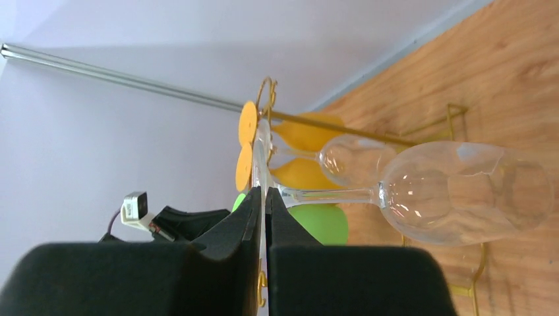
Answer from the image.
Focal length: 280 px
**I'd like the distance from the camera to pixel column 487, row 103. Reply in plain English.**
44.3 centimeters.

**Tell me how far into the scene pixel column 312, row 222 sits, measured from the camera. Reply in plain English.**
It's roughly 43.2 centimeters from the lens.

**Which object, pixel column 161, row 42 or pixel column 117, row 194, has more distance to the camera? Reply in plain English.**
Pixel column 117, row 194, it's more distant.

